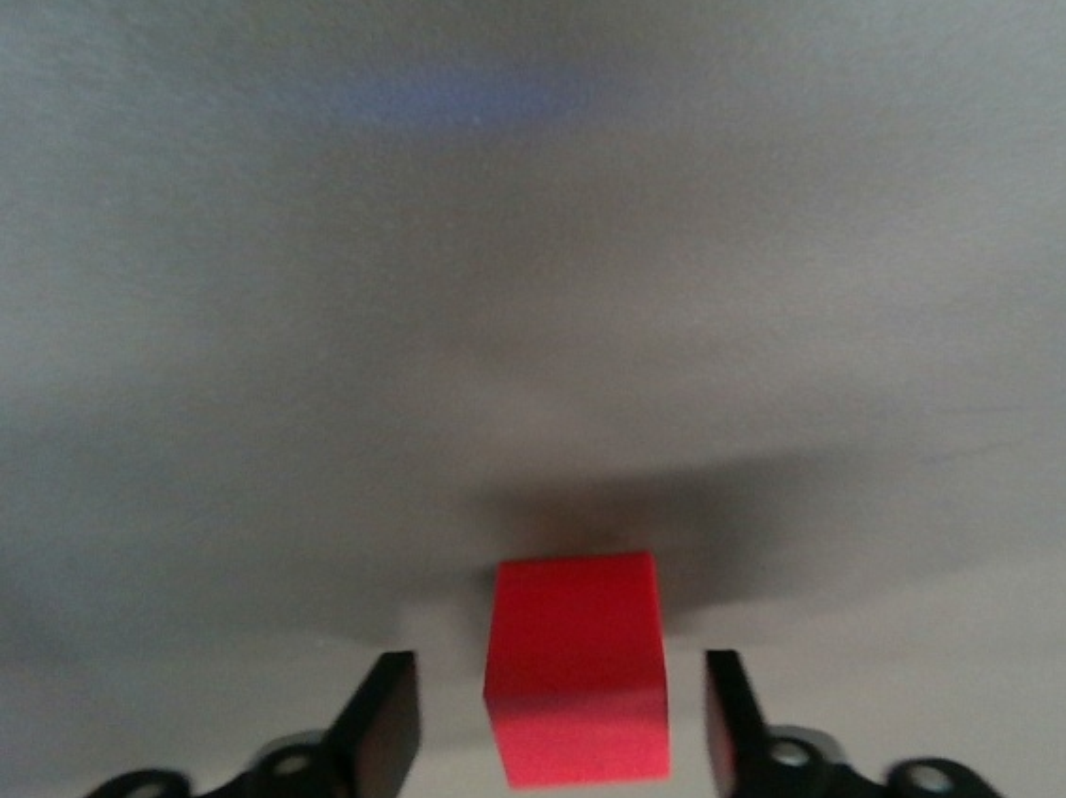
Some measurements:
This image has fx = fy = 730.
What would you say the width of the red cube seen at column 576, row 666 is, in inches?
1.4 in
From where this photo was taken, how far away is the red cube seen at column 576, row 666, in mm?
147 mm
